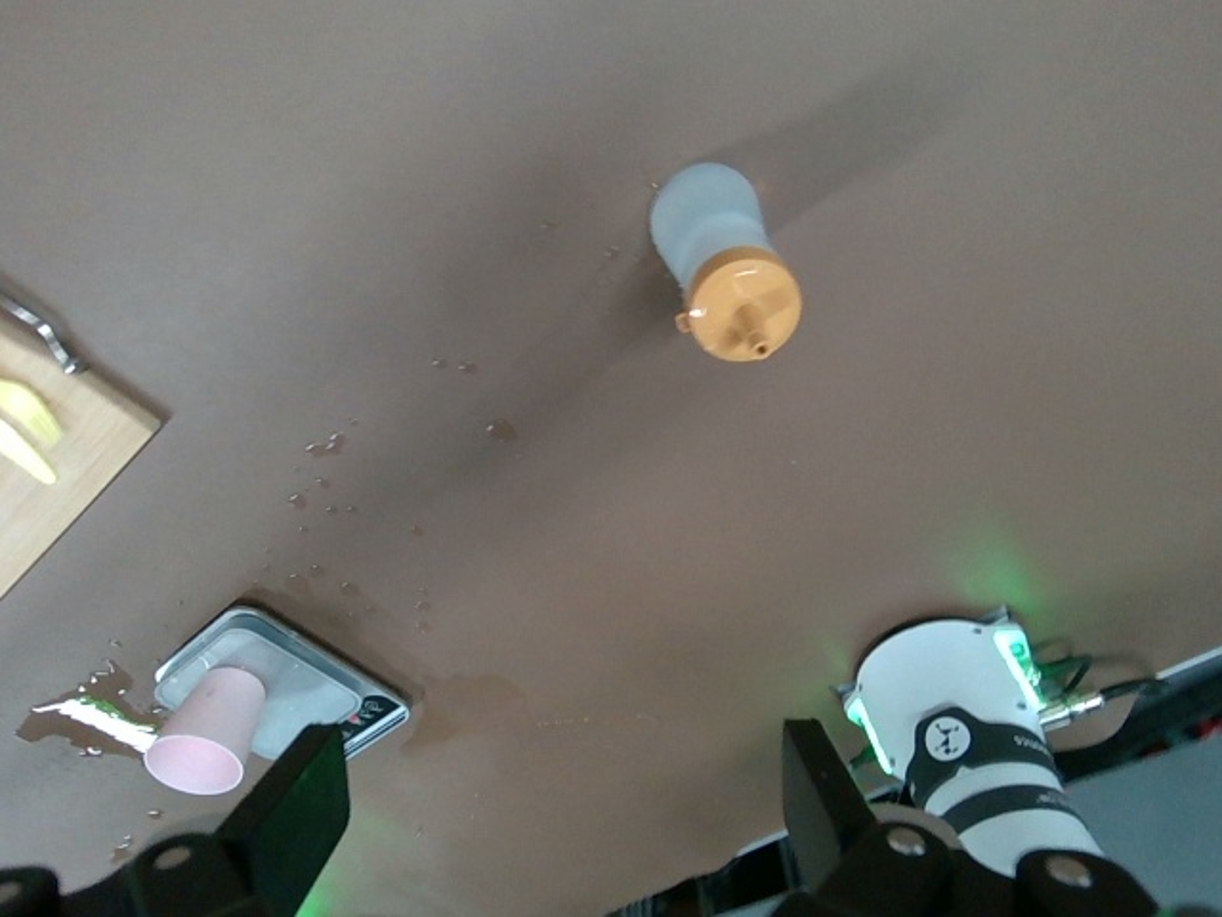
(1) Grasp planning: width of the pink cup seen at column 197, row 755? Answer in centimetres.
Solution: 7.2cm
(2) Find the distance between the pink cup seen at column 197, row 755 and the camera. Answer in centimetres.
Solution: 59.3cm
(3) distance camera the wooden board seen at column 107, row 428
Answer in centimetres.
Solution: 54.1cm
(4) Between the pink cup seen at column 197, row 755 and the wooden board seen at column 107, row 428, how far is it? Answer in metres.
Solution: 0.270m
